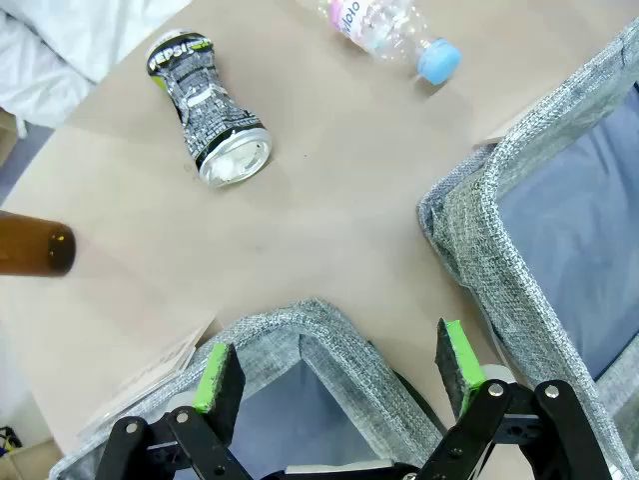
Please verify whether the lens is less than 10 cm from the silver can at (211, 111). no
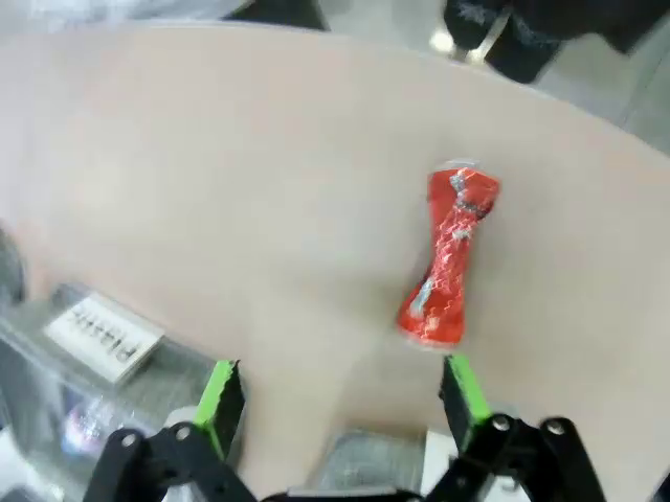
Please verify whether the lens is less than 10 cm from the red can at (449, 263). no
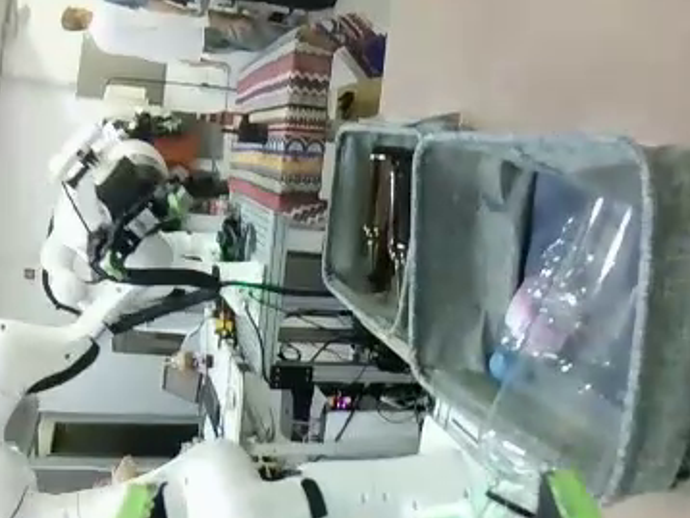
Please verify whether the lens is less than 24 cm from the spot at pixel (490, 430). no
